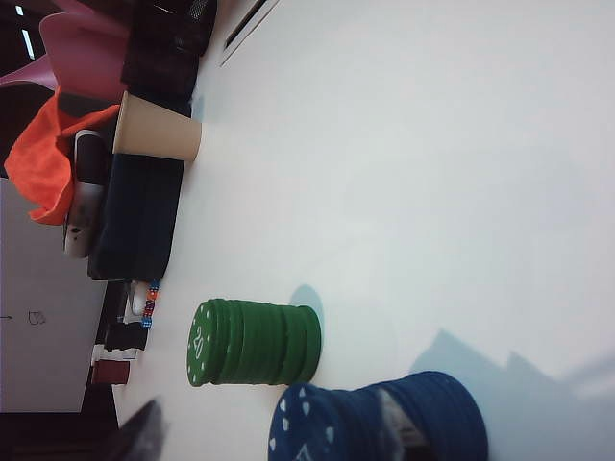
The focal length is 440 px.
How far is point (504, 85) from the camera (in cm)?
14.0
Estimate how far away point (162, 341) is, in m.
0.536
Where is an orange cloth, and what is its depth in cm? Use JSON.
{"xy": [48, 173], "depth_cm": 59.6}
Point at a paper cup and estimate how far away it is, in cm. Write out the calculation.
Pixel: (159, 133)
Edges: (118, 122), (200, 137)
Apparent span = sqrt((200 - 118)^2 + (137 - 122)^2) = 83 px
Actual span ≈ 9.3 cm
Distance = focal length * actual span / apparent span = 440 * 9.3 / 83 = 49.3 cm
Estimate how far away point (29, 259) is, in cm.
204.7
